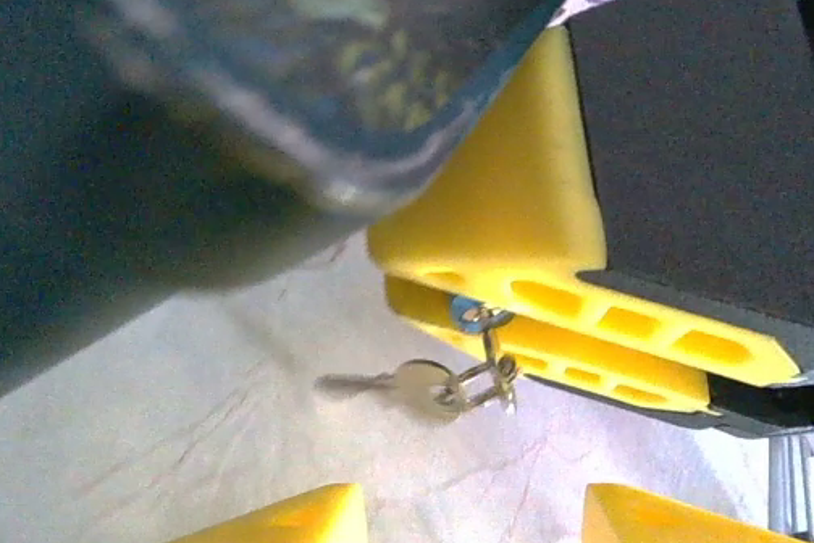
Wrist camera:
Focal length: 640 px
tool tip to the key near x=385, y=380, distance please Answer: 55 mm.
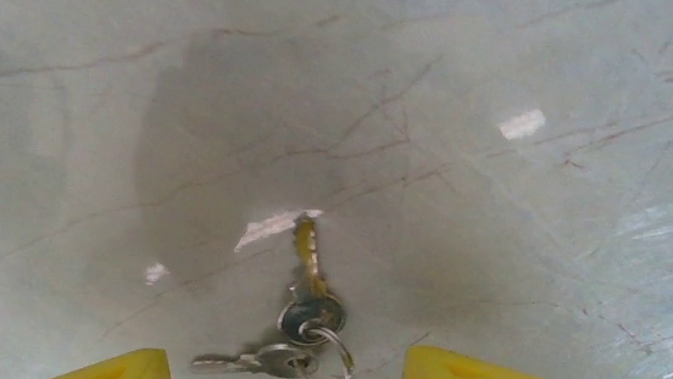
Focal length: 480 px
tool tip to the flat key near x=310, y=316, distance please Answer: 13 mm.
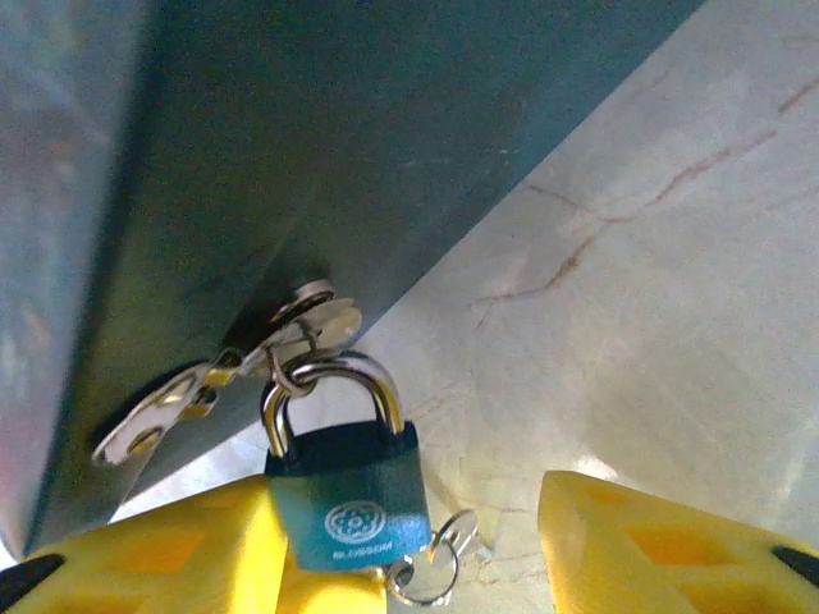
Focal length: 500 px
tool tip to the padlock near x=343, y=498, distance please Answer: 16 mm.
